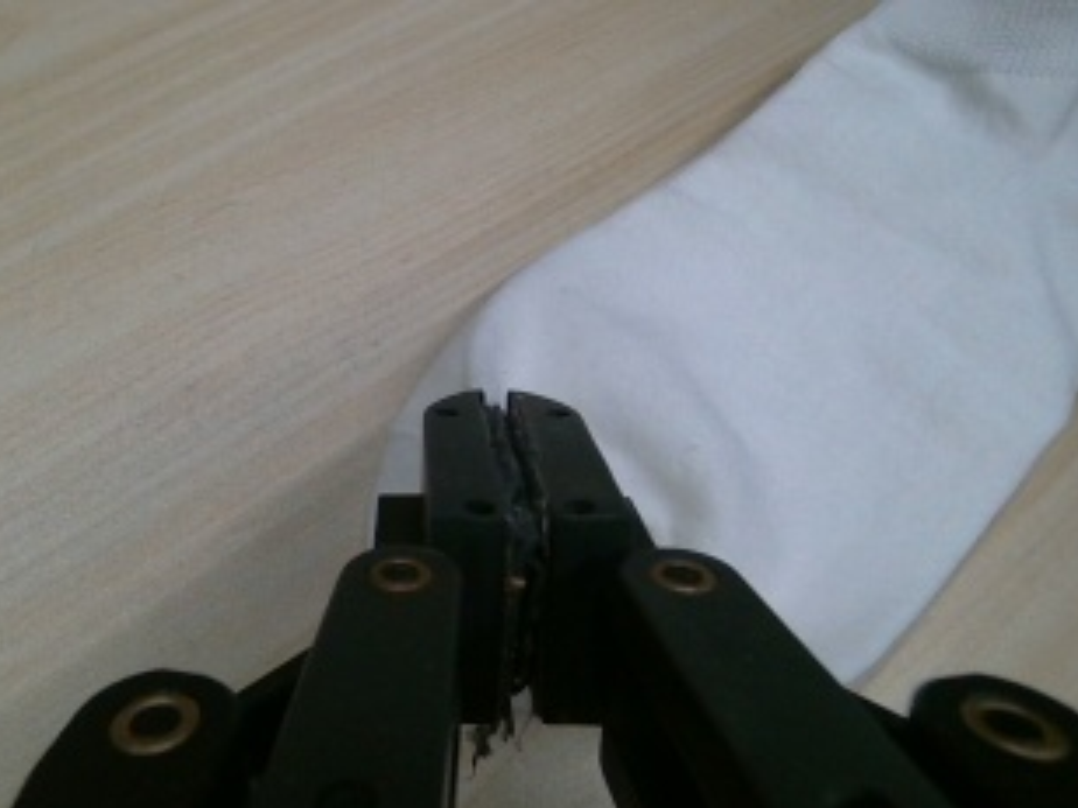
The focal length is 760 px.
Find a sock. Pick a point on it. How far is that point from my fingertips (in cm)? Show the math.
Where the fingertips would meet: at (495, 470), depth ≈ 11.4 cm
Sock: at (810, 351), depth ≈ 13.5 cm
Forward = object depth - fingertip depth = 13.5 - 11.4 = 2.1 cm
Right of the fingertips ≈ 5.8 cm
Down from the fingertips ≈ -2.0 cm
Straight-line distance = √(forward² + right² + down²) = √(2.1² + 5.8² + (-2.0)²) = 6.5 cm
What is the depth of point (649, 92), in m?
0.173
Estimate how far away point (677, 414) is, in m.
0.121
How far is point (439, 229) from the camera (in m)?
0.148
